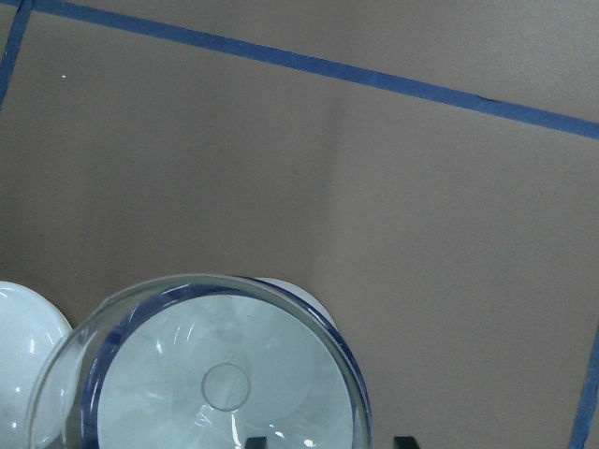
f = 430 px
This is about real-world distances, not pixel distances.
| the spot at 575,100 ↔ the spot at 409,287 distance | 148 millimeters. |
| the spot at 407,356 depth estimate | 257 millimeters. |
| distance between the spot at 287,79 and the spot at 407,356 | 184 millimeters. |
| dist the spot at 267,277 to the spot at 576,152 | 198 millimeters. |
